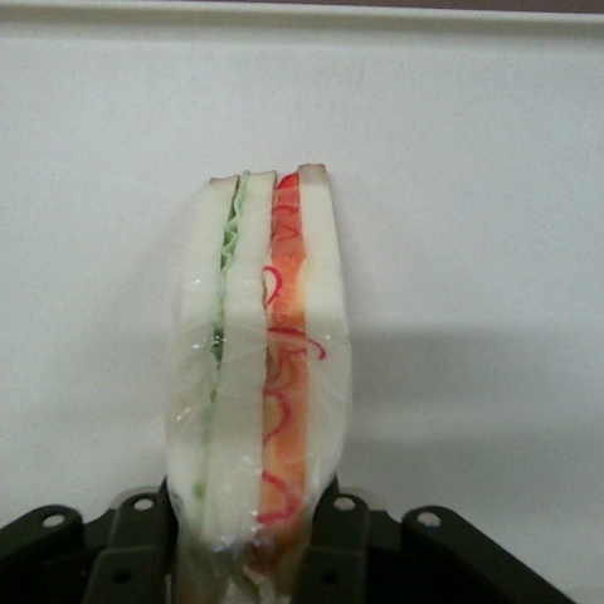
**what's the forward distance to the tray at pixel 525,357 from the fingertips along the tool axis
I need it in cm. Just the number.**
5.2

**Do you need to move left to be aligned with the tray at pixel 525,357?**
No.

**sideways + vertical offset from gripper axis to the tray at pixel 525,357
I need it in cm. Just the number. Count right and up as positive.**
[11.2, 2.2]

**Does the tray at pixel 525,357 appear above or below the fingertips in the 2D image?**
Above.

